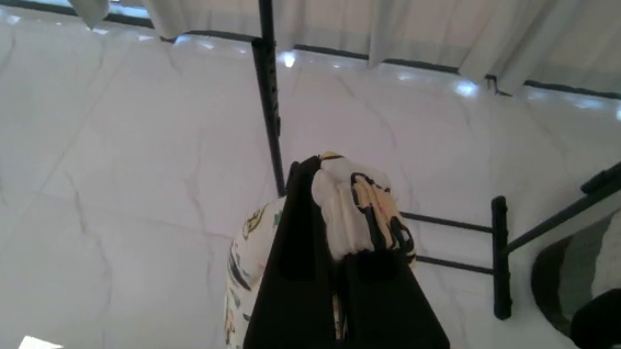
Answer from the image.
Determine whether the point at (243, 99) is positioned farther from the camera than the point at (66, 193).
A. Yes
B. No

A

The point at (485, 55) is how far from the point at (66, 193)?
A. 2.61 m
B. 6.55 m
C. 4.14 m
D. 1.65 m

D

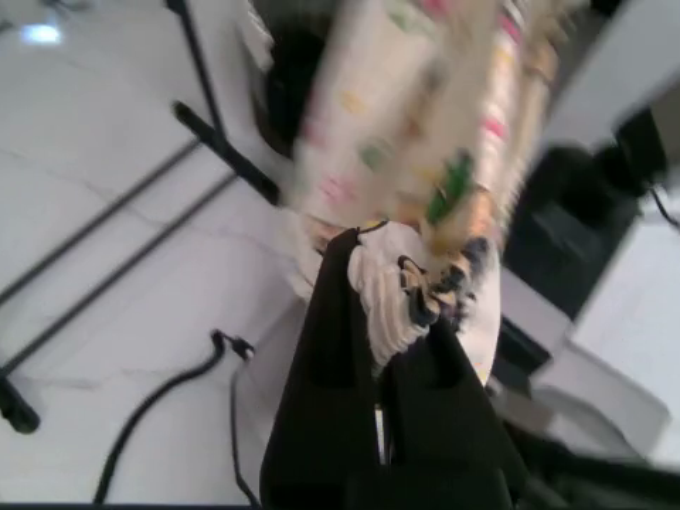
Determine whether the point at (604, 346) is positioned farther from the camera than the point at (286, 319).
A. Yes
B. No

A

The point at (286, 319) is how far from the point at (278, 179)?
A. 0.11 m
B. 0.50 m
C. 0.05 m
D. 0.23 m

B

